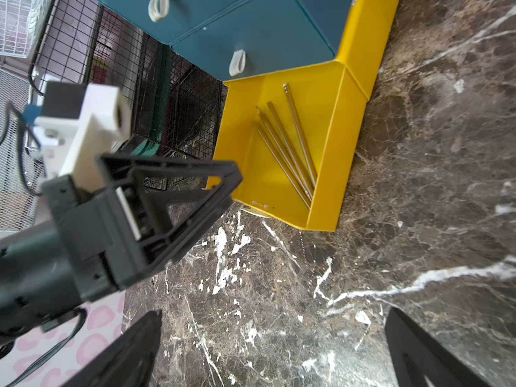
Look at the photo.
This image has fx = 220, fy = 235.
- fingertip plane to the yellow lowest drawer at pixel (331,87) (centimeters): 23.6
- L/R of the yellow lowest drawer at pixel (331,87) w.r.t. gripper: right
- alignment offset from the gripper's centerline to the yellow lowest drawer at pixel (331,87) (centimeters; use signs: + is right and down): 7.4, -7.9
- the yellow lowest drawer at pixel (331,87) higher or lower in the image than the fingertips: higher
